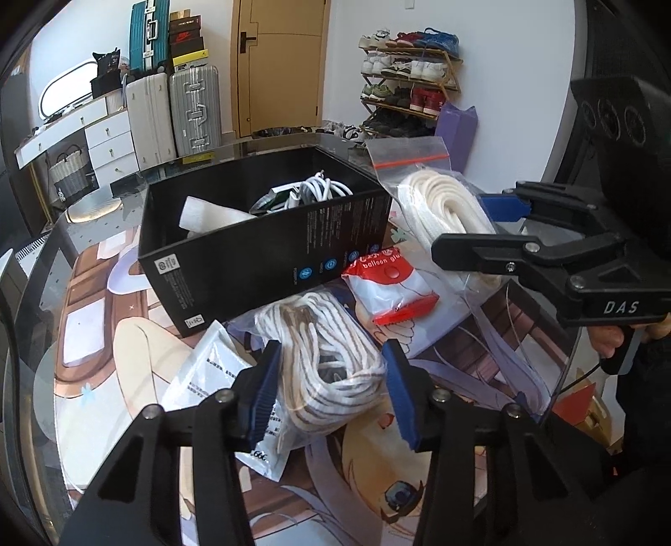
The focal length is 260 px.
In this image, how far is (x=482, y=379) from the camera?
0.152 meters

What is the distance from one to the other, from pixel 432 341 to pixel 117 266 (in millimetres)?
306

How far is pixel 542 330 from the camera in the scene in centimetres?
18.4

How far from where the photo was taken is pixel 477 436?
6.2 centimetres

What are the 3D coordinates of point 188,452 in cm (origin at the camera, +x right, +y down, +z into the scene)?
(-8.2, 9.8, 10.4)

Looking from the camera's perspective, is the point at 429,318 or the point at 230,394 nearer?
the point at 230,394

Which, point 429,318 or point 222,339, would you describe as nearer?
point 222,339

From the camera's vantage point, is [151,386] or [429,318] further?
[429,318]

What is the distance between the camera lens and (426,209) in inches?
4.64

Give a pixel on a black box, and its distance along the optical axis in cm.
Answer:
(269, 235), 14.8 cm

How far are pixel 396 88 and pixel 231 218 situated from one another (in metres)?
1.804

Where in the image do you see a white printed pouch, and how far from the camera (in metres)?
[214, 370], 0.131 metres

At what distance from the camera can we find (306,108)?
219.4 cm

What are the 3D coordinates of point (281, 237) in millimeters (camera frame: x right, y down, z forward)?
(-32, -26, 155)

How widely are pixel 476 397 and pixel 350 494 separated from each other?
0.338ft

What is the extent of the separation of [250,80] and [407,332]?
2.471 meters

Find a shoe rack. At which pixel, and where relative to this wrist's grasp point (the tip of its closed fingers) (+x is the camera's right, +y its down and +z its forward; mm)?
[411,80], offset (458, -1205, 1005)

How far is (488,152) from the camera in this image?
121.0 centimetres

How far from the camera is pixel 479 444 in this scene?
0.203 feet

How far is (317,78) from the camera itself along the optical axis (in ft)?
6.540
